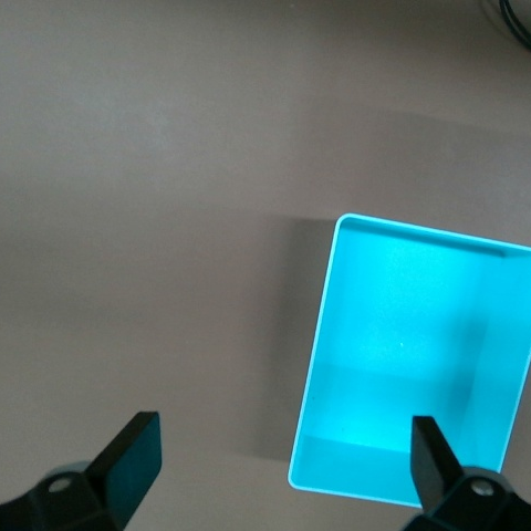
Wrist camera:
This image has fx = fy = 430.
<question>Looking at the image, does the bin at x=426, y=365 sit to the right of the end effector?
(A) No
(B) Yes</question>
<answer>B</answer>
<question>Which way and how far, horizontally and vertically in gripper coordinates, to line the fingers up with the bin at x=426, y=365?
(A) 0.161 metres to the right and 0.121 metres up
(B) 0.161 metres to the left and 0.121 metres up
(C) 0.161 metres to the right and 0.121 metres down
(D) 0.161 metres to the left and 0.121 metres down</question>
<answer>C</answer>
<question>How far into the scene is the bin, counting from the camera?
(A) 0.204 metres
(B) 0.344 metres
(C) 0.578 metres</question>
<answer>C</answer>
